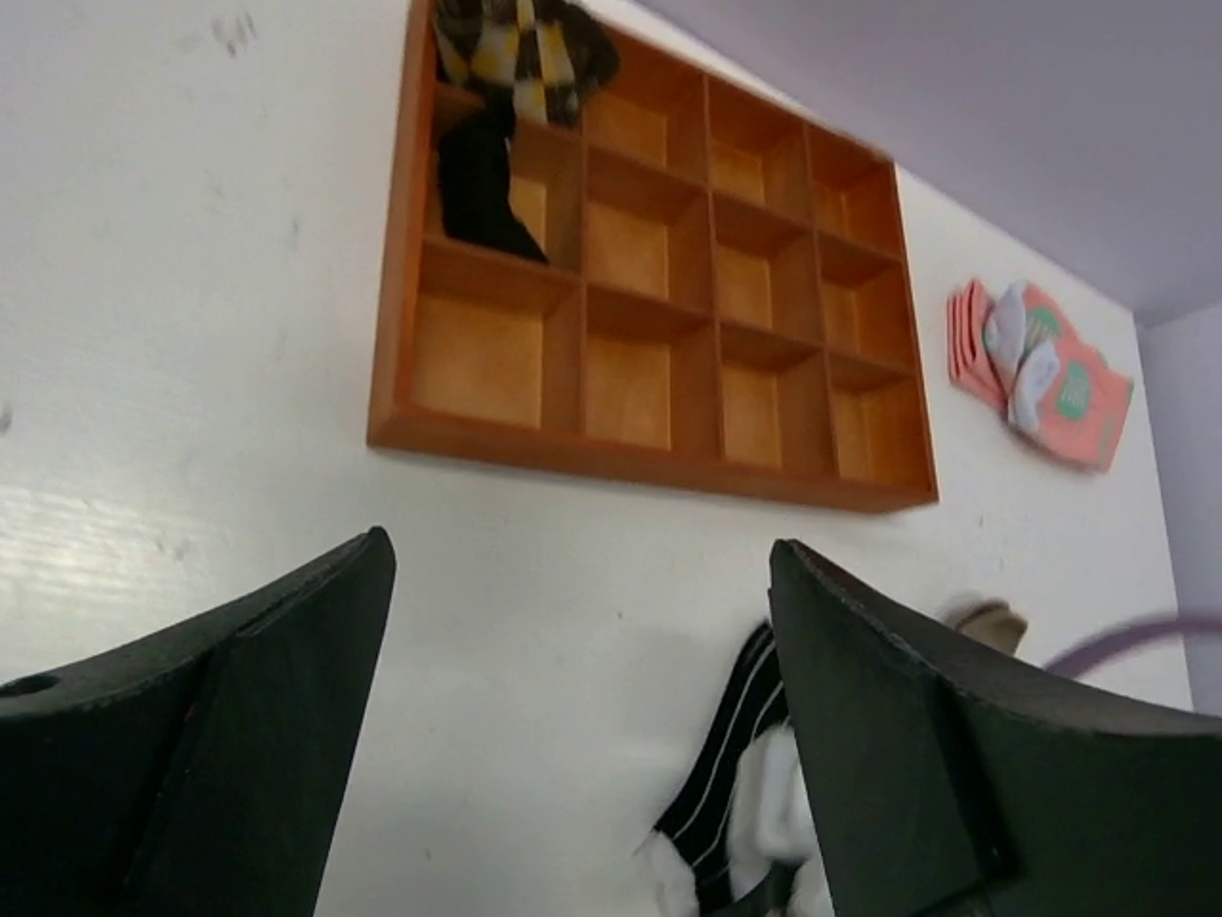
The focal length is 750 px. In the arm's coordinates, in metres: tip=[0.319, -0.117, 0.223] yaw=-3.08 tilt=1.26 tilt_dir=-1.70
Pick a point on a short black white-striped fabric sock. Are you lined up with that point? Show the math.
Short black white-striped fabric sock: at (753, 705)
Going straight down, the gripper lands at: (336, 636)
Gap right in the image ≈ 0.222 m
Gap up in the image ≈ -0.024 m
Image right, in the arm's axes = (cos(yaw), sin(yaw)) = (cos(-3.08), sin(-3.08)) = (-0.998, -0.062)
Image up, in the arm's axes = (-sin(yaw), cos(yaw)) = (0.062, -0.998)
Move = gap right × image right + gap up × image up = 0.222 × (-0.998, -0.062) + (-0.024) × (0.062, -0.998) = (-0.223, 0.010) m
New position = tip + move = (0.319, -0.117) + (-0.223, 0.010) = (0.096, -0.107) m
Distance to move = √((-0.223)² + 0.010²) = 0.223 m
Lined up (within 0.02 m)? 0.223 ≥ 0.02, so no
